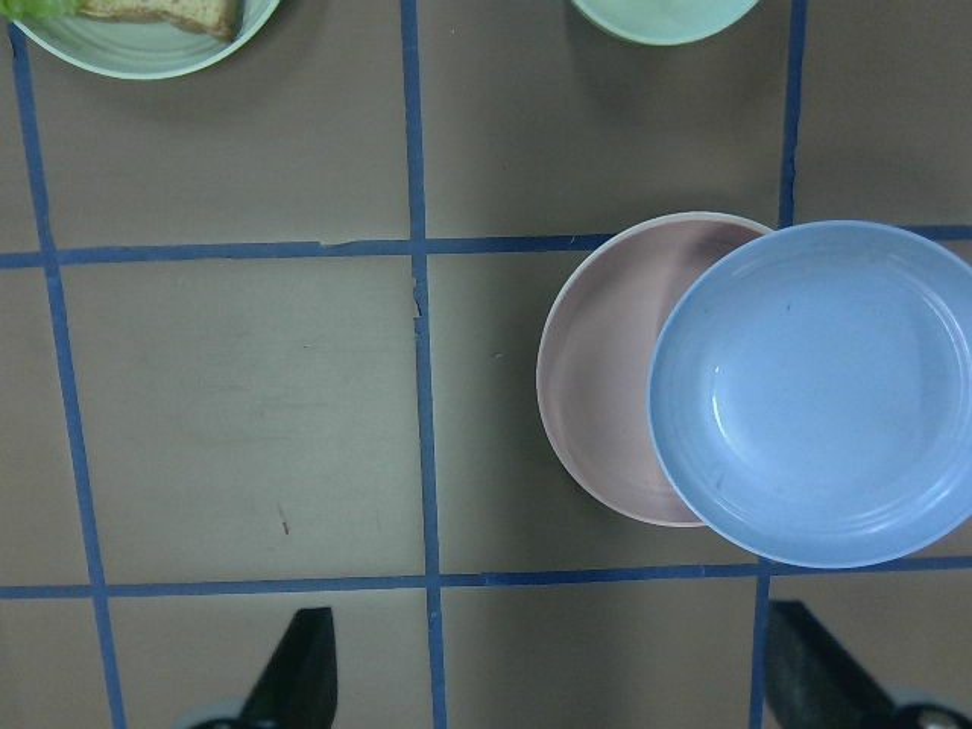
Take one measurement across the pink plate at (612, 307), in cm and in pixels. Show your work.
True span: about 19.4 cm
Edge pixels: (604, 501), (671, 214)
Span in the image = sqrt((671 - 604)^2 + (501 - 214)^2) = 295 px
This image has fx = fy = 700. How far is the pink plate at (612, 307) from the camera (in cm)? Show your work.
Depth = focal length * true span / span in the image = 700 * 19.4 / 295 = 46.0 cm
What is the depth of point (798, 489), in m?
0.452
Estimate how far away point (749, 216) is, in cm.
46.7
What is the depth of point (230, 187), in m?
0.456
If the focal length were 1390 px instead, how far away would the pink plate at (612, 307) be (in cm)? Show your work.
Depth = focal length * true span / span in the image = 1390 * 19.4 / 295 = 91.4 cm
